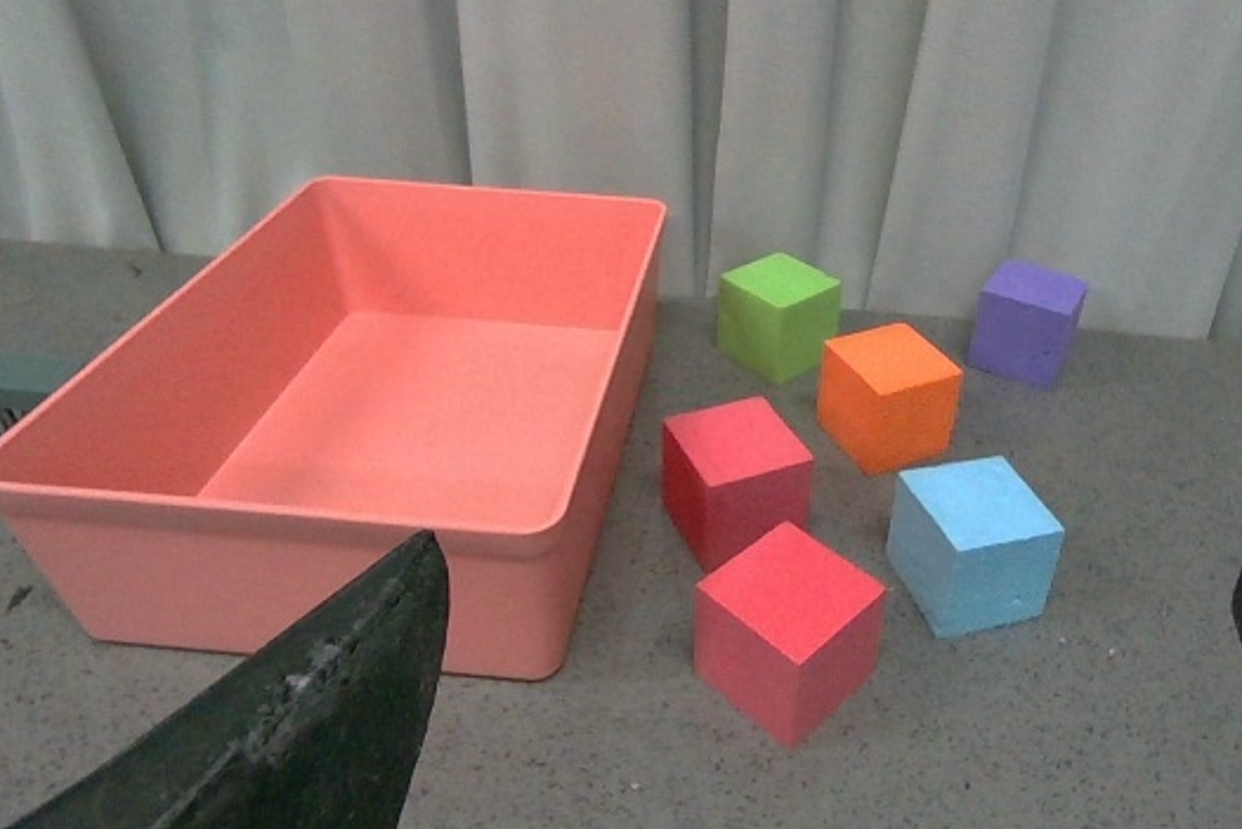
(1) Before I do anything, I need to know how wide the purple cube is. Reply in plain English.
Solution: 6.4cm
(2) The blue block seen at (971,546) or the purple cube, farther from camera? Reply in plain English.
Solution: The purple cube is more distant.
(3) Does the blue block seen at (971,546) have a width larger than 15cm? (Y/N)
Solution: N.
(4) Measure how far the blue block seen at (971,546) and the purple cube seen at (1028,301) are from each other. Reply in plain English.
Solution: My estimate is 25.5cm.
